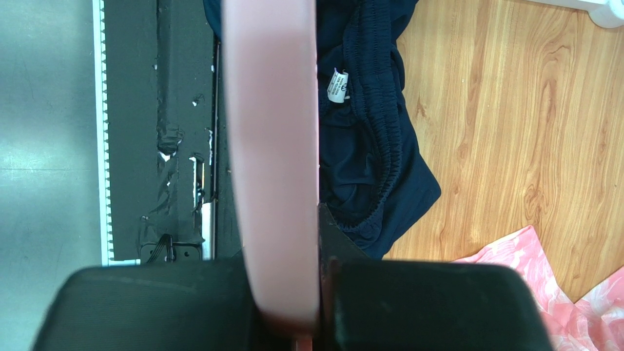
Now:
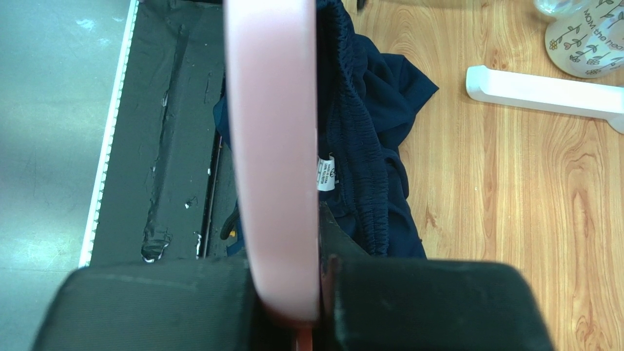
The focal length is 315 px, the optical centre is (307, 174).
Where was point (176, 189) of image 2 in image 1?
[181, 87]
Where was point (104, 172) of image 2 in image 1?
[103, 72]
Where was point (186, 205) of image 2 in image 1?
[194, 103]
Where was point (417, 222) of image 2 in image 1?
[409, 113]
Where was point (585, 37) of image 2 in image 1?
out of view
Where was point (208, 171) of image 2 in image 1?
[212, 68]
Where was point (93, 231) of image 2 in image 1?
[105, 131]
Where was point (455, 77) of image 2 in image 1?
out of view
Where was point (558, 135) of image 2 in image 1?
[542, 27]
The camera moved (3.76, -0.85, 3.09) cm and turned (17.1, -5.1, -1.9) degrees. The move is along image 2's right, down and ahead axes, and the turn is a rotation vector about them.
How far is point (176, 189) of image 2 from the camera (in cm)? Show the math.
In image 1: (181, 87)
Lens distortion: small
Without the rotation = (181, 87) rotated by (-17.1, 5.1, 1.9) degrees = (218, 181)
Shift in x = 218 - 176 = 42 px
Pixels from centre = 218 - 307 = -89 px
Depth = (focal length * move right - pixels from centre * move ahead) / shift = (315 * 3.76 - (-89) * 3.09) / 42 = (1184.4 - (-275.01)) / 42 = 1459.41 / 42 = 34.7 cm
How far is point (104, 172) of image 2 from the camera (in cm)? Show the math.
In image 1: (103, 72)
Lens distortion: small
Without the rotation = (103, 72) rotated by (-17.1, 5.1, 1.9) degrees = (151, 166)
Shift in x = 151 - 104 = 47 px
Pixels from centre = 151 - 307 = -156 px
Depth = (focal length * move right - pixels from centre * move ahead) / shift = (315 * 3.76 - (-156) * 3.09) / 47 = (1184.4 - (-482.04)) / 47 = 1666.44 / 47 = 35.5 cm
